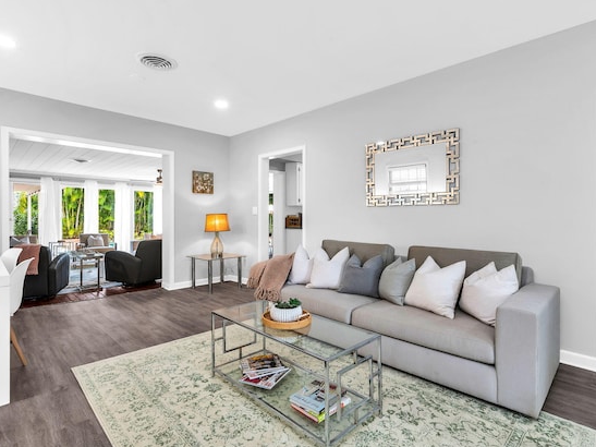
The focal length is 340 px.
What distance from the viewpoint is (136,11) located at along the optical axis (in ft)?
7.70

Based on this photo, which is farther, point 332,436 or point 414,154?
point 414,154

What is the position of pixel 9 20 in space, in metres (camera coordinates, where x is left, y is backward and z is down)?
(2.10, -2.46, -1.48)

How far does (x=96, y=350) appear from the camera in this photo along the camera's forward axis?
293cm

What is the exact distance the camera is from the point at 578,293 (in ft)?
8.15

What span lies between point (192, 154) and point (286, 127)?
1.67 m

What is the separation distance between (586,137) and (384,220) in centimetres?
180

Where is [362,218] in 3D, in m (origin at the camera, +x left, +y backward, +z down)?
(-0.74, -3.85, -0.06)

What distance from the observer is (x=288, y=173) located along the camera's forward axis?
6872mm

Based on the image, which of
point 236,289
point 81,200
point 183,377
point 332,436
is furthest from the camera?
point 81,200

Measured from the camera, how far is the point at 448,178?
311 centimetres

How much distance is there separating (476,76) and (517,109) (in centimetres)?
48

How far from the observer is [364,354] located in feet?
8.31

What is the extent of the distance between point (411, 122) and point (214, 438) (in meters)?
3.14

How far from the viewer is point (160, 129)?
5066mm

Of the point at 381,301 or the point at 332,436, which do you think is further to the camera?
the point at 381,301

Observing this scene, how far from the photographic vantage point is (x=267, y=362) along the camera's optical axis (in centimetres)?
227

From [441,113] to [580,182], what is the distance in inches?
49.5

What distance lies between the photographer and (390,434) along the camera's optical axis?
1.76m

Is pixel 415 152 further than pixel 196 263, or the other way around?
pixel 196 263

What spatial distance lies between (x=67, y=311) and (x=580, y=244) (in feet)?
17.2

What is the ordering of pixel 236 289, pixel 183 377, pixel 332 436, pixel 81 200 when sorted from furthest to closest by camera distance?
pixel 81 200
pixel 236 289
pixel 183 377
pixel 332 436

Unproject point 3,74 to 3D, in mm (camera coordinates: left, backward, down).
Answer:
(2946, -3397, -1492)
